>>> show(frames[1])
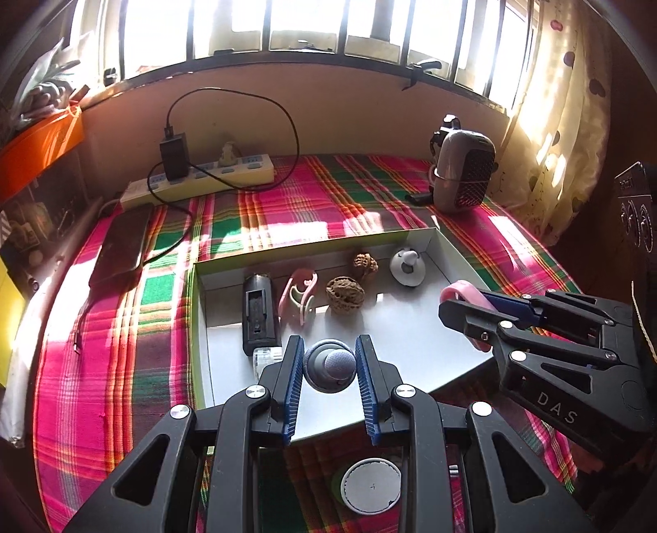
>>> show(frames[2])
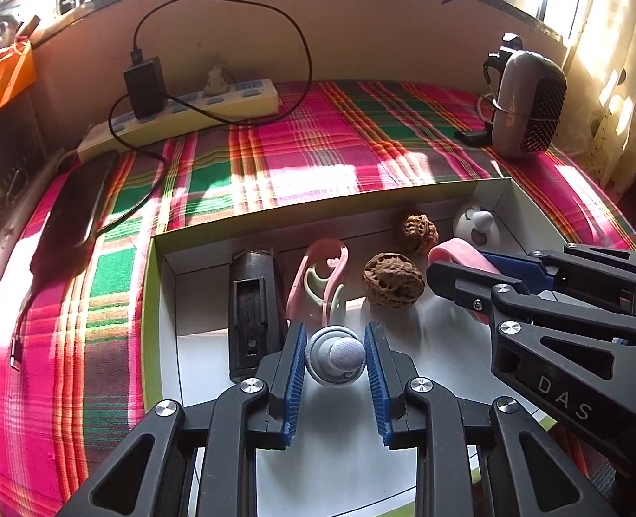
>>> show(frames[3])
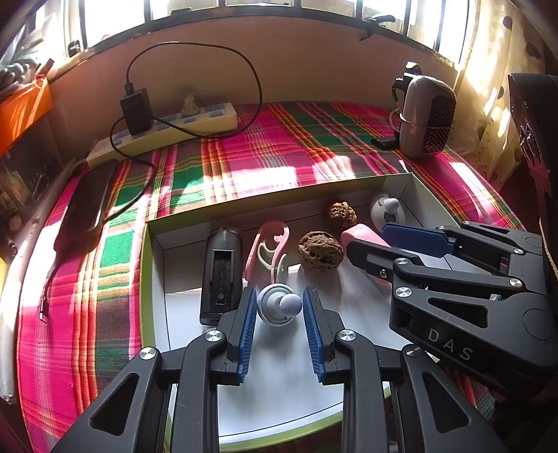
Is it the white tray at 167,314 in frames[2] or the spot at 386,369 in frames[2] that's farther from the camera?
The white tray at 167,314 in frames[2] lies farther out.
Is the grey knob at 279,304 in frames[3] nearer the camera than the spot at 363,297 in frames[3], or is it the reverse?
Going with the grey knob at 279,304 in frames[3].
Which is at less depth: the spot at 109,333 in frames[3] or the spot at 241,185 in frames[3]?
The spot at 109,333 in frames[3] is nearer.
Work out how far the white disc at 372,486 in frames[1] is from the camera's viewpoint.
9.6 centimetres or so.
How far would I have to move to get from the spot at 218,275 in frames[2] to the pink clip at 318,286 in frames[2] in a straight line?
Approximately 6.0 centimetres.
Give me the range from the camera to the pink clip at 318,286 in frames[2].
Close to 14.1 centimetres.
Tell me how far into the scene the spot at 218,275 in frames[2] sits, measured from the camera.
Somewhere near 15.8 centimetres.
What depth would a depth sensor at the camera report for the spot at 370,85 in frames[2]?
38.3 centimetres or so.
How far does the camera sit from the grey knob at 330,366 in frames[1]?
9.6 centimetres, roughly.
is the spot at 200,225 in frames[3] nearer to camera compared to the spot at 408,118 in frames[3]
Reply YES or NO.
YES.
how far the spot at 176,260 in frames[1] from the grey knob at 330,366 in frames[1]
Straight line: 22.3 centimetres.
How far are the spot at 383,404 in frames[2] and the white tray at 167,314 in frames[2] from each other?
The distance is about 11.3 centimetres.
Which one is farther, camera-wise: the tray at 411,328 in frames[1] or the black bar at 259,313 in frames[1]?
The tray is further away.
